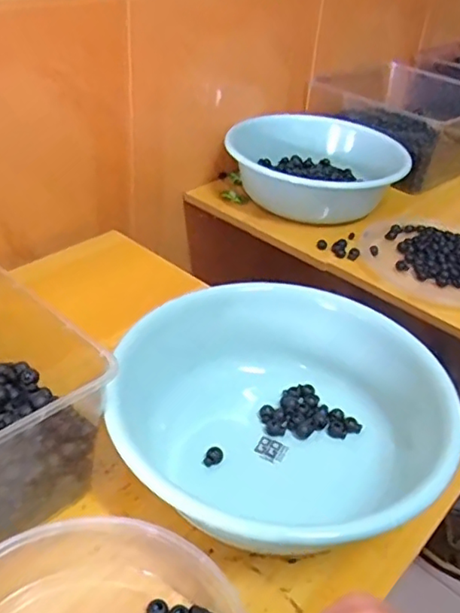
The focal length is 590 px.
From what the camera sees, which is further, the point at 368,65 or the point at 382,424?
the point at 368,65

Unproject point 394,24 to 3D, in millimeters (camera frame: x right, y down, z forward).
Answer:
(350, -599, 1240)

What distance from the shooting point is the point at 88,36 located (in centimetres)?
73.8

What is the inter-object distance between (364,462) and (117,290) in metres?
0.357

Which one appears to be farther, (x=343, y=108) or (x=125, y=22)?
(x=343, y=108)

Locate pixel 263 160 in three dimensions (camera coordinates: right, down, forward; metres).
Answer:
(0.061, -0.263, 1.060)

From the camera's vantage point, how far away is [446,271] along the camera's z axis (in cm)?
83.2

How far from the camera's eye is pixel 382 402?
59.7cm

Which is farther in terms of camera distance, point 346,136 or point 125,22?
point 346,136

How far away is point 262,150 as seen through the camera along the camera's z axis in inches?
41.84

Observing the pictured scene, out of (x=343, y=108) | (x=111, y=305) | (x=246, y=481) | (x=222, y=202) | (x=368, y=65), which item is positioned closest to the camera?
(x=246, y=481)

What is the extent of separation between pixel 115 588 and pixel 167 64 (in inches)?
29.38

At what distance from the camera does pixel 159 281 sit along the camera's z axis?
2.467 feet

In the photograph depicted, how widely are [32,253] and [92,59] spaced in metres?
0.270

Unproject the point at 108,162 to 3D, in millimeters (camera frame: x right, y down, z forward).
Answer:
(-174, -208, 852)

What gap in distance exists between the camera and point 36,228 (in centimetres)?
81.8

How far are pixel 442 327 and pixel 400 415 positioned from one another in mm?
235

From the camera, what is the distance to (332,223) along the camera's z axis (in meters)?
0.933

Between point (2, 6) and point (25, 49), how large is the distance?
0.051 m

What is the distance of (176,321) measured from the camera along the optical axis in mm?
563

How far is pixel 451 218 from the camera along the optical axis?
1.039 m

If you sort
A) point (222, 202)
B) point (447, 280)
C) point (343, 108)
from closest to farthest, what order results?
point (447, 280)
point (222, 202)
point (343, 108)

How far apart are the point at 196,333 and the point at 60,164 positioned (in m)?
0.371
